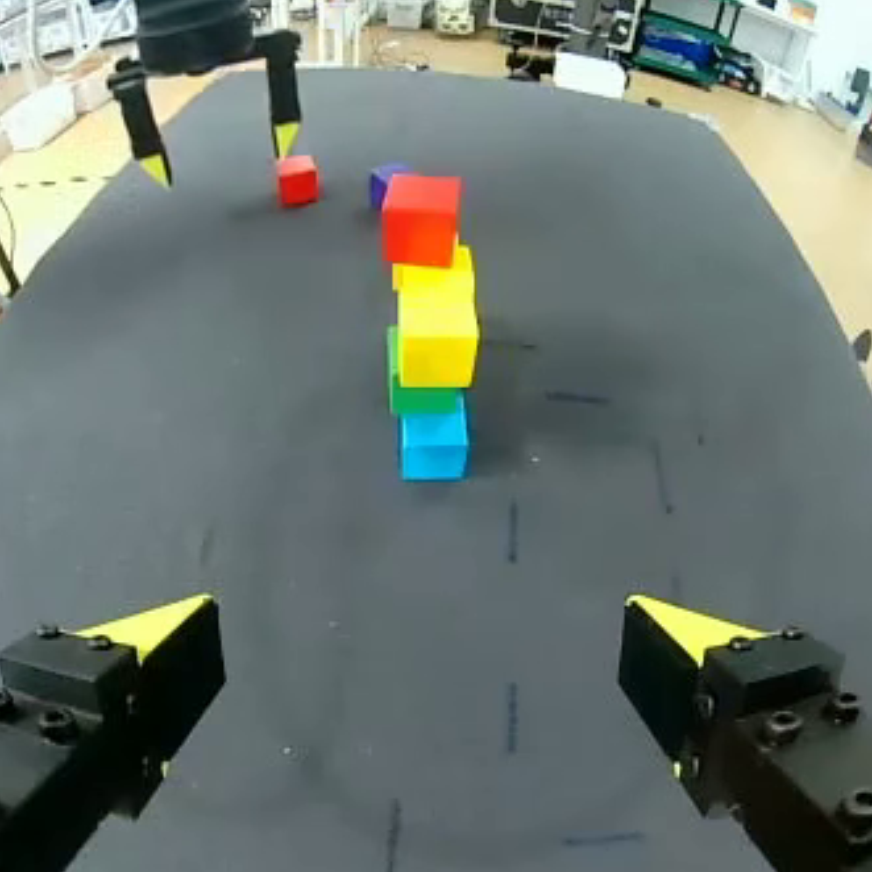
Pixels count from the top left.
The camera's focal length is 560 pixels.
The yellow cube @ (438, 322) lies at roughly 0.216 m from the camera.
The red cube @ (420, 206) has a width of 0.030 m.
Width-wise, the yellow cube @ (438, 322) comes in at 0.030 m.
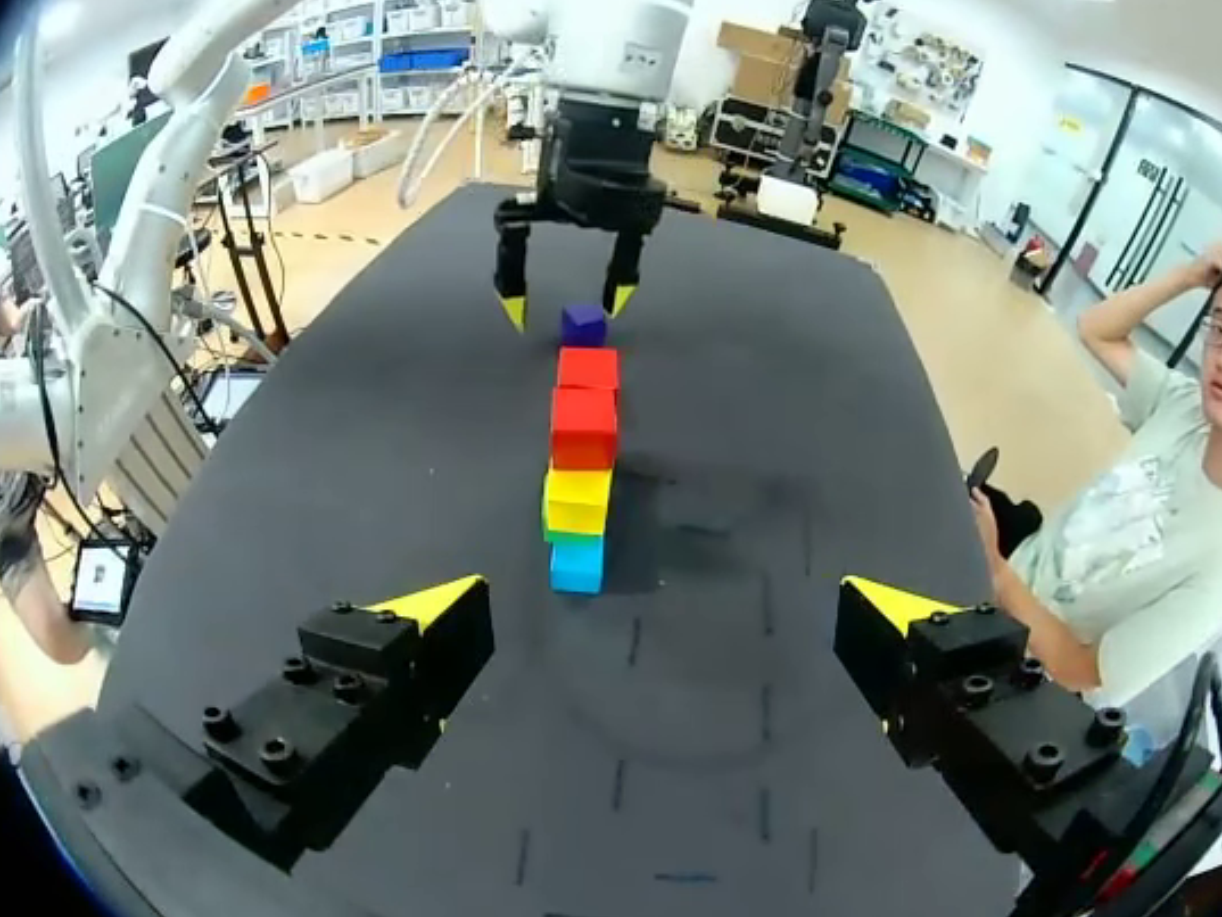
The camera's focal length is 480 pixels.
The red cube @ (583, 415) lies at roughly 0.222 m from the camera.
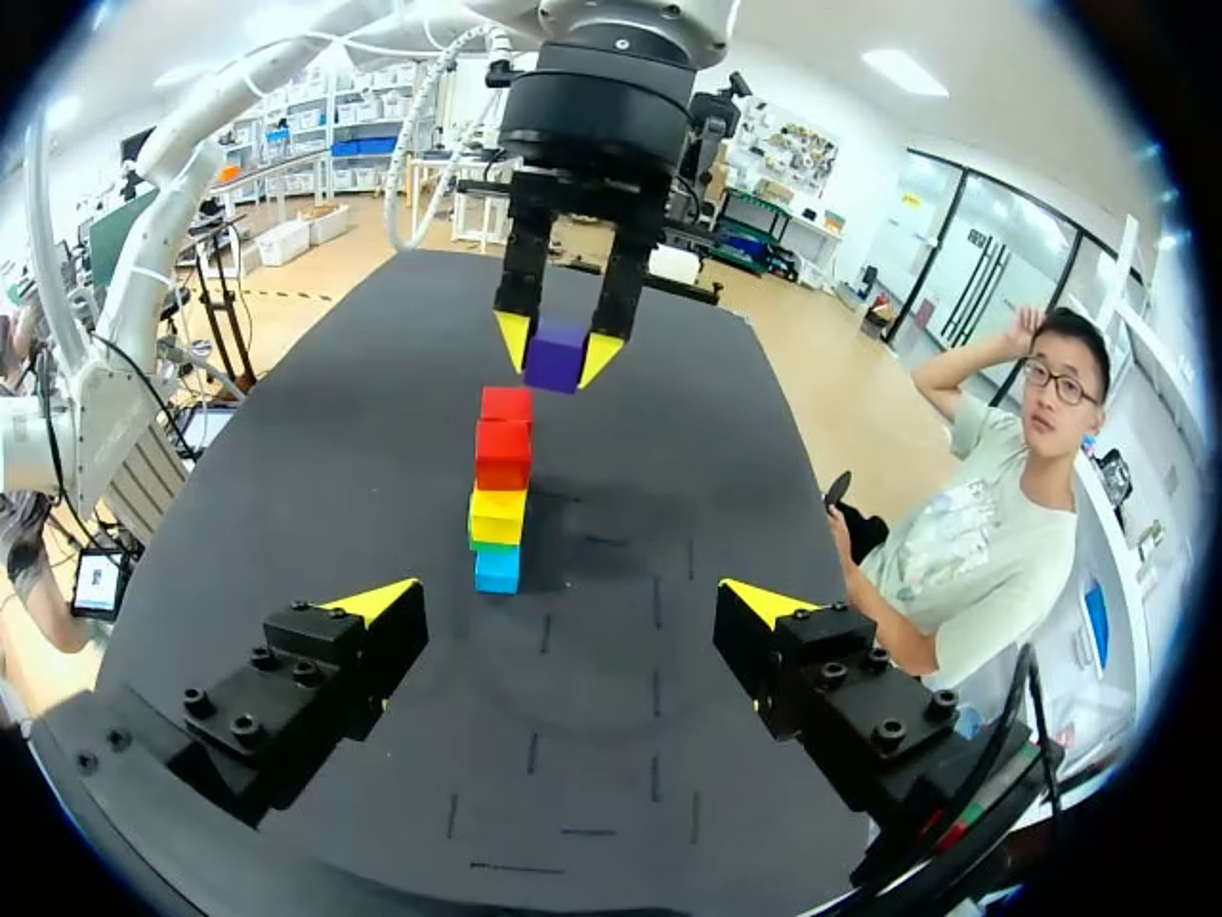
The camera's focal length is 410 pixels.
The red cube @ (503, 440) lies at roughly 0.224 m from the camera.
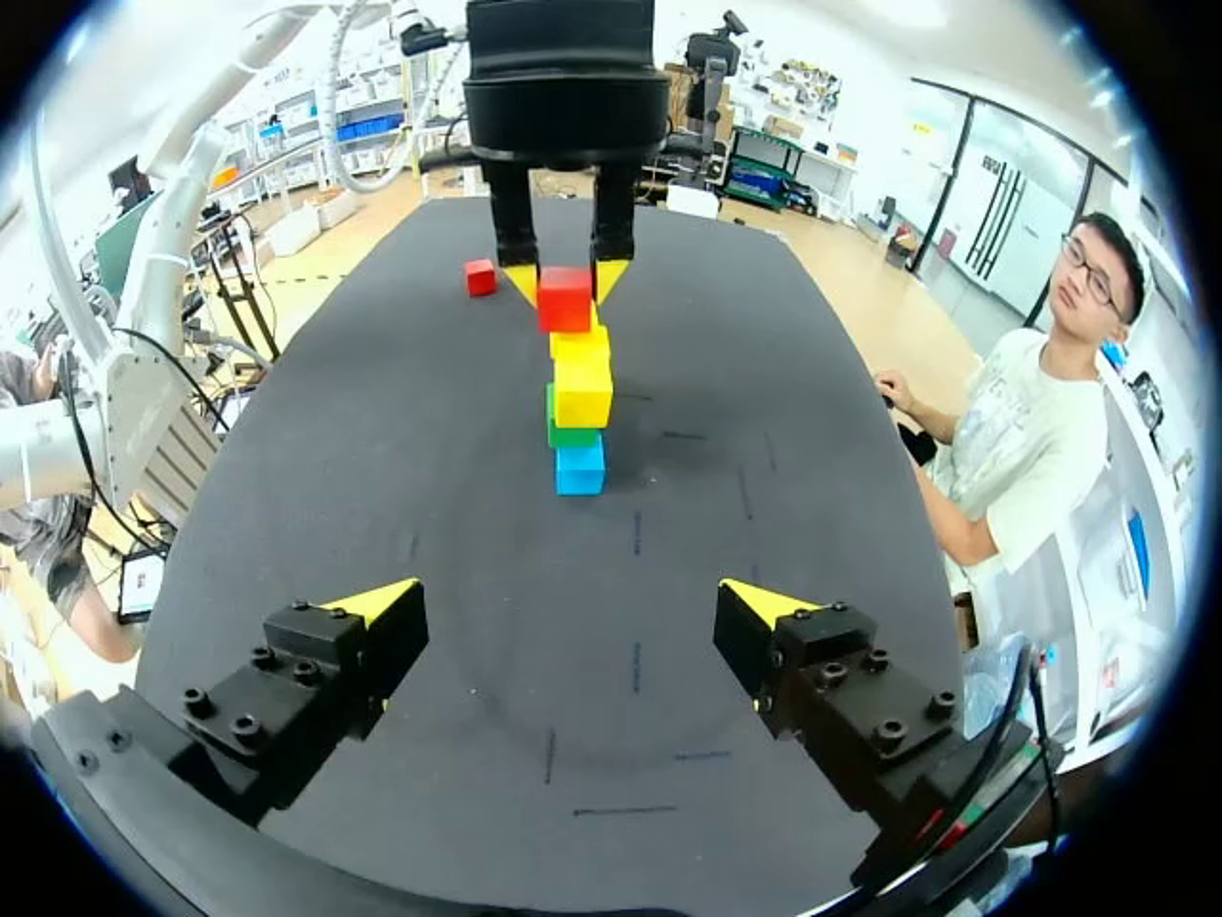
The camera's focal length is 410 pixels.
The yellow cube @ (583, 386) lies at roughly 0.214 m from the camera.
